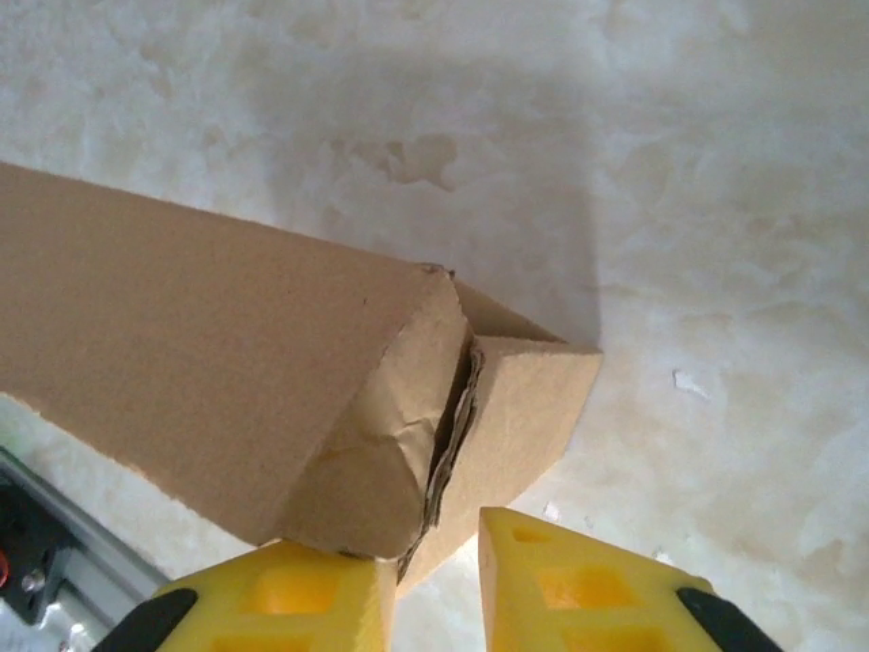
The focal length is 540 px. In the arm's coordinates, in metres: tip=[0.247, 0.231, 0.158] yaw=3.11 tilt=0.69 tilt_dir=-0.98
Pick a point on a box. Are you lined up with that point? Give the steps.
Box: pixel (330, 397)
Spot straight below the gripper: (585, 443)
Gap right in the picture ~ -0.005 m
Gap up in the picture ~ 0.025 m
Picture right, in the arm's axes = (cos(yaw), sin(yaw)) = (cos(3.11), sin(3.11)) = (-1.000, 0.032)
Picture up, in the arm's axes = (-sin(yaw), cos(yaw)) = (-0.032, -1.000)
Move = gap right * picture right + gap up * picture up = -0.005 * (-1.000, 0.032) + 0.025 * (-0.032, -1.000) = (0.004, -0.025) m
Target = tip + move = (0.247, 0.231) + (0.004, -0.025) = (0.251, 0.206) m
Length of the move = sqrt(0.004**2 + (-0.025)**2) = 0.025 m
Lined up (within 0.02 m)? 0.025 >= 0.02, so no
